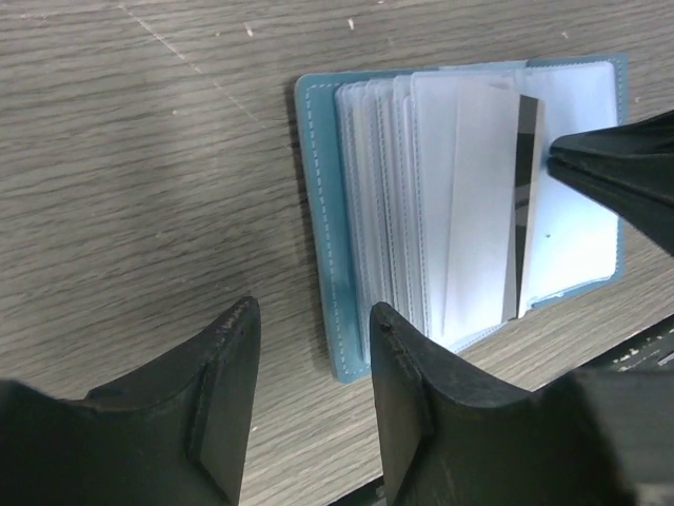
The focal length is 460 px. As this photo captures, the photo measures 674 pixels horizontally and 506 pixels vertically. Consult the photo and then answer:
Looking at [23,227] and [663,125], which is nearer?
[23,227]

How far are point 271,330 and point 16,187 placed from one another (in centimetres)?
8.5

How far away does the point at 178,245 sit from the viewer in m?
0.136

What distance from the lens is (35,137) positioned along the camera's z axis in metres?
0.115

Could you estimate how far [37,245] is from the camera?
0.119m

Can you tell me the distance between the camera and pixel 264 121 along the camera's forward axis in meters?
0.141

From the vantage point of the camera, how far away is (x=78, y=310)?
12.7 centimetres

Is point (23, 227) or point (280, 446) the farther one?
point (280, 446)

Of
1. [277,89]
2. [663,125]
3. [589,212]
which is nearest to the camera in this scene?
[277,89]

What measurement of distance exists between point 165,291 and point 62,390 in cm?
4.1

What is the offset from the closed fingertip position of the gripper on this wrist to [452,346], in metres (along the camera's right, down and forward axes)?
(0.049, 0.014, 0.014)

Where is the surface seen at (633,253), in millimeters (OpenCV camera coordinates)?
(153, 0, 239)

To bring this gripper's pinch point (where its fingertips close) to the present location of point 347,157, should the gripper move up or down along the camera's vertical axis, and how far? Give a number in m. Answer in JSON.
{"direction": "up", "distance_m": 0.048}

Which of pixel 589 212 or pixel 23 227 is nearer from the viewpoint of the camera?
pixel 23 227

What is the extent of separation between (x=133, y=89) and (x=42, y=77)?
0.071 ft

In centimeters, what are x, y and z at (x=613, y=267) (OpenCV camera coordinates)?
(12.9, 0.7, 21.6)

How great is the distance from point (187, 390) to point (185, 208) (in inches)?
2.91

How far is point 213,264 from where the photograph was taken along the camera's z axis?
5.57 inches

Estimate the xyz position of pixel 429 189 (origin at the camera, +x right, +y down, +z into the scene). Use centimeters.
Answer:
(2.9, -2.0, 14.7)

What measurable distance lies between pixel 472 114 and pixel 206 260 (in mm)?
99

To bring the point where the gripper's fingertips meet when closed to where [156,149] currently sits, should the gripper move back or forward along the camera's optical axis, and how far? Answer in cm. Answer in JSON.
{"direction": "back", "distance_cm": 2.1}

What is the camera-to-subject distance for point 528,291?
18.3 centimetres

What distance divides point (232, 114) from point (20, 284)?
7.6 centimetres

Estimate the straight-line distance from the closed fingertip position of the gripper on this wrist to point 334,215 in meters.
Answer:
0.032

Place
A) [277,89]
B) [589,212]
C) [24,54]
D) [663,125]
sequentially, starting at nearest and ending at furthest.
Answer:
1. [24,54]
2. [277,89]
3. [663,125]
4. [589,212]

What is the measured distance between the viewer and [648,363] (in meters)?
0.265

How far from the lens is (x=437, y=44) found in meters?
0.163
